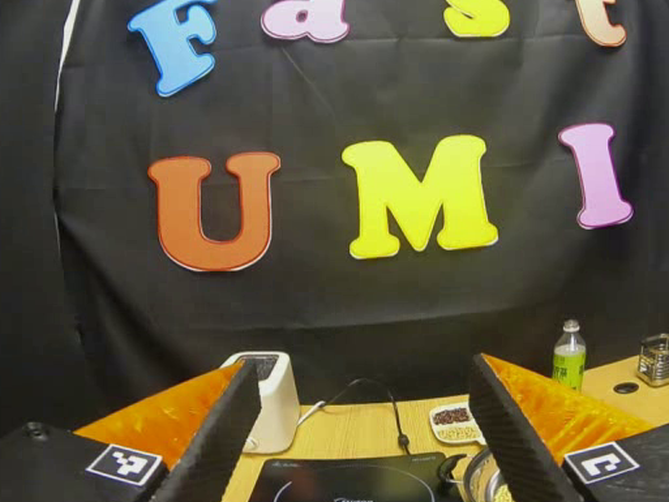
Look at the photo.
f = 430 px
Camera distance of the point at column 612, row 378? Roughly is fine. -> 0.72 meters or so.
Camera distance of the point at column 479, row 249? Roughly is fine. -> 0.91 meters or so.
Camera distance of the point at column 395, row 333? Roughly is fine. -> 0.92 meters or so.
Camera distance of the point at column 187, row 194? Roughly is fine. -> 0.90 meters or so.
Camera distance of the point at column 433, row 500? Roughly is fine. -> 0.44 meters or so.
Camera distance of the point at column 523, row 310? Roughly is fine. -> 0.89 meters or so.
